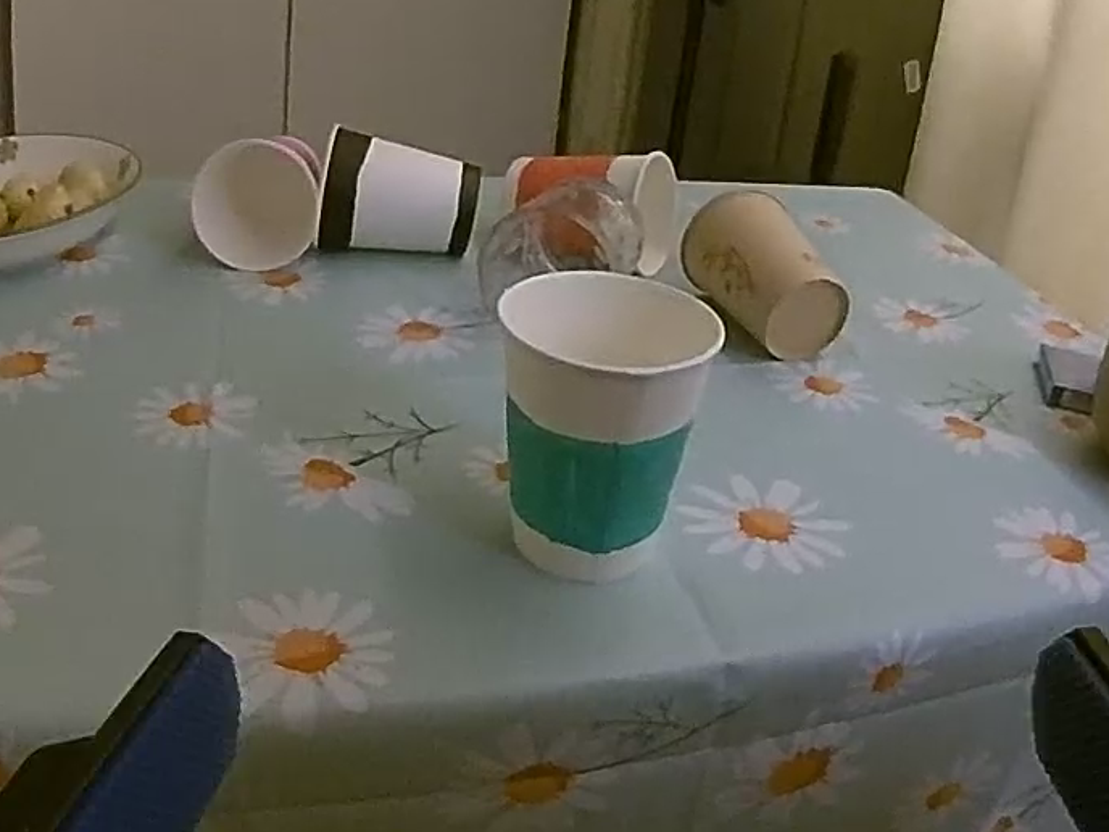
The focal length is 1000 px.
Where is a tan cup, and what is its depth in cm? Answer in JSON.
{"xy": [769, 270], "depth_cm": 50.9}
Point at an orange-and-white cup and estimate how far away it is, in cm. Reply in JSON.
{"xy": [593, 186], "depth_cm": 54.1}
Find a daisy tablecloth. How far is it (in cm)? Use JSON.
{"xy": [120, 478], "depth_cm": 35.2}
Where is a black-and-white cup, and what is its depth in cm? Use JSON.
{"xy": [398, 213], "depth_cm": 54.9}
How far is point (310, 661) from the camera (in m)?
0.288
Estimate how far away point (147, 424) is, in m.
0.386
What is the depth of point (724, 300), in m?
0.537
